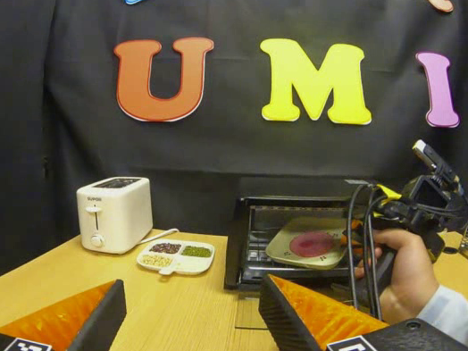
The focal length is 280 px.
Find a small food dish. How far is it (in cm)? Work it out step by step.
Location: (184, 257)
Opposite edges: (137, 257), (213, 257)
Span in pixels = 213 - 137 = 76 px
Physical span: about 15.6 cm
Depth = focal length * physical span / span in pixels = 280 * 15.6 / 76 = 57.5 cm
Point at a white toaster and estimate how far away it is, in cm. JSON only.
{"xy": [112, 202], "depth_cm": 55.3}
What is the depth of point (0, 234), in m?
0.665
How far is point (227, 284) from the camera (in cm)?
43.6
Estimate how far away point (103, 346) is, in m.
0.096
